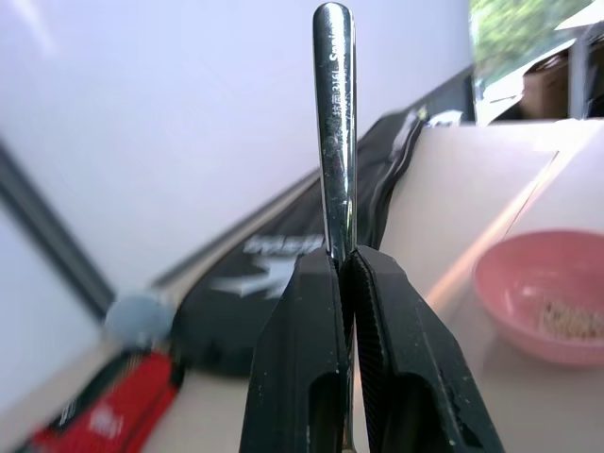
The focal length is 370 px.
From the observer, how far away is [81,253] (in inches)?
25.09

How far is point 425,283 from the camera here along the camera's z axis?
0.396 m

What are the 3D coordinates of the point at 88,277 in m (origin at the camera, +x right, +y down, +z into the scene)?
(-0.370, 0.085, 0.638)

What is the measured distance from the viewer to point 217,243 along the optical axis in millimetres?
783

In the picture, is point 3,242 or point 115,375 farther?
point 3,242

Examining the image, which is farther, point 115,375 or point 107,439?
point 115,375

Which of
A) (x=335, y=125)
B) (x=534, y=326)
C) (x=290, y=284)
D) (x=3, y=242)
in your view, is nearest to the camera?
(x=290, y=284)

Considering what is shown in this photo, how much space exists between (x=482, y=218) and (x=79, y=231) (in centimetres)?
63.2

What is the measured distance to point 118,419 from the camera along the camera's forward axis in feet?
1.131

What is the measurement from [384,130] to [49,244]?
0.619 metres

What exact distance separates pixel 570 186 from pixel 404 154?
9.13 inches

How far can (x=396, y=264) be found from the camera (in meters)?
0.084

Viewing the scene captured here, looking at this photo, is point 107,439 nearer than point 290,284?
No

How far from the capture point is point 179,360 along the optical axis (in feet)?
1.277

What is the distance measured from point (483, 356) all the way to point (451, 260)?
129 millimetres

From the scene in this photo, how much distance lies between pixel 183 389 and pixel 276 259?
0.596 ft

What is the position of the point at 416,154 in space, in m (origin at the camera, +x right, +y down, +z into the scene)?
(0.201, -0.131, 0.658)

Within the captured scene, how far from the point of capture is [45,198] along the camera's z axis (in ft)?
1.975

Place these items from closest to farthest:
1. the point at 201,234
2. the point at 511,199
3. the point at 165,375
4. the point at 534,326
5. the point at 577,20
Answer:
1. the point at 534,326
2. the point at 165,375
3. the point at 511,199
4. the point at 201,234
5. the point at 577,20

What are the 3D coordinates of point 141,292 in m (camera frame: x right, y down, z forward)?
(-0.190, 0.075, 0.436)

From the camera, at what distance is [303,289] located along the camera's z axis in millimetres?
73

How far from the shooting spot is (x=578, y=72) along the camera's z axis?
1098 millimetres

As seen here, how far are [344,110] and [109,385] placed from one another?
0.403 meters
